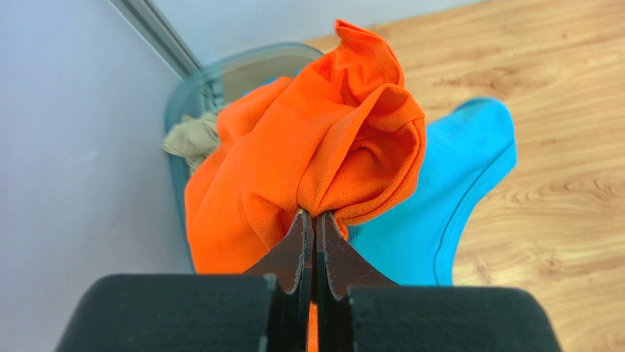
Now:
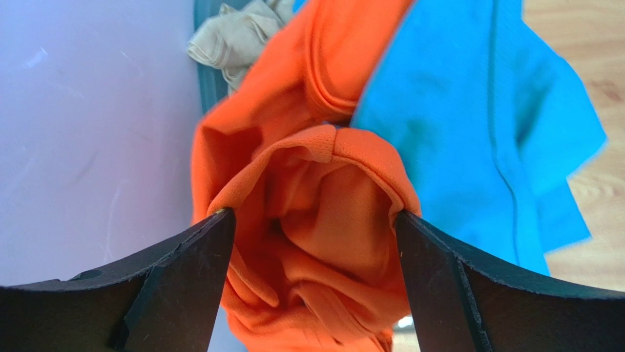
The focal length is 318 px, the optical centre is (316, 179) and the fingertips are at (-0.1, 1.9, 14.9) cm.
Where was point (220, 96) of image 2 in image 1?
[186, 175]
